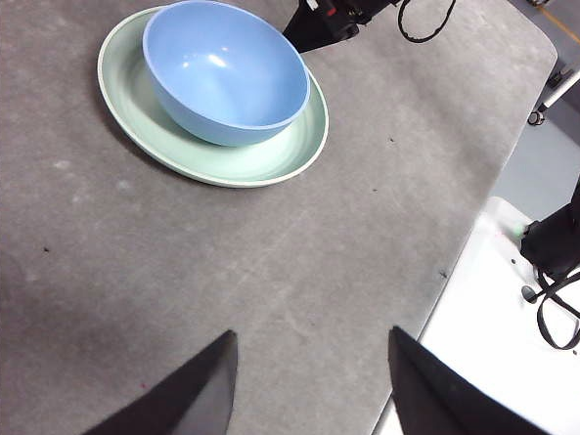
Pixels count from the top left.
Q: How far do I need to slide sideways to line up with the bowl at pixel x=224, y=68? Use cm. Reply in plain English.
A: Taken left-right from the claw, the bowl at pixel x=224, y=68 is located 8.6 centimetres left.
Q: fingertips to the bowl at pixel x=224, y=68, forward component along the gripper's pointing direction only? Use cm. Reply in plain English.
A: Depth-wise, along the approach, the bowl at pixel x=224, y=68 lies in front of the fingers by 34.7 centimetres.
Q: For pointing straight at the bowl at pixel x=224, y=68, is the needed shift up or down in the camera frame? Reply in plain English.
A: As shown by the wrist cam, the gripper reaches the bowl at pixel x=224, y=68 in aim by moving up.
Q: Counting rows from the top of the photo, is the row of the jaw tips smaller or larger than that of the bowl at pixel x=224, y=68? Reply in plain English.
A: The row number is larger for the jaw tips.
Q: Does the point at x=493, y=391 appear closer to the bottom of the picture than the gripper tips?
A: Yes.
